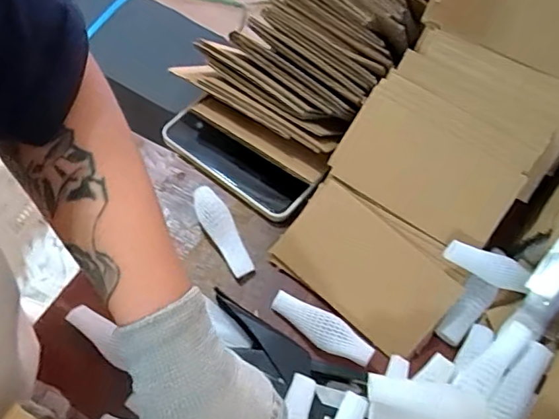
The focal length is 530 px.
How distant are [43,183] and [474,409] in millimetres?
311

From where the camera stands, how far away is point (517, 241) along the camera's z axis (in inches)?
18.13

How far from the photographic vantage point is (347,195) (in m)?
0.449

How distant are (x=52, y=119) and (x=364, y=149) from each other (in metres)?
0.268

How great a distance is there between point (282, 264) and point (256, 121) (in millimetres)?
132

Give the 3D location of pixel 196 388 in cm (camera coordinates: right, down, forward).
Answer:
(-4.2, 9.1, 26.8)

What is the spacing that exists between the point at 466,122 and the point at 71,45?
1.037ft

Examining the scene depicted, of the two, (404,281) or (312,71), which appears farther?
(312,71)

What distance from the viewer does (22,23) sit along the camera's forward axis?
0.798 ft

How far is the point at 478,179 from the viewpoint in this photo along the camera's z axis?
16.99 inches

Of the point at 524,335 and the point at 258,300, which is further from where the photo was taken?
the point at 258,300

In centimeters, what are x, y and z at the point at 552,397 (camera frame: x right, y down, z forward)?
(19.1, 13.2, 36.9)

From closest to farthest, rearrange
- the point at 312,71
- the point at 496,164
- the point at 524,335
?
the point at 524,335, the point at 496,164, the point at 312,71

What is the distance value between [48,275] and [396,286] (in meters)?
0.322

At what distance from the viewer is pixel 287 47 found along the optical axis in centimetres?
49.6

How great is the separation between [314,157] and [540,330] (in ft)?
0.743

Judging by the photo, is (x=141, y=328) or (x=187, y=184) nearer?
(x=141, y=328)

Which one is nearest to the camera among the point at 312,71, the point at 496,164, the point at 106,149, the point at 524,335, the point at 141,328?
the point at 141,328

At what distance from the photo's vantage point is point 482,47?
0.466 meters

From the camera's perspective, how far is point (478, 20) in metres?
0.467

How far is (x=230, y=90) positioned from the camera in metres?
0.491

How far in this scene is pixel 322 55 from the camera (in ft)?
1.605

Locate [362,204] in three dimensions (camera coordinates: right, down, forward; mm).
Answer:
(70, -4, 447)
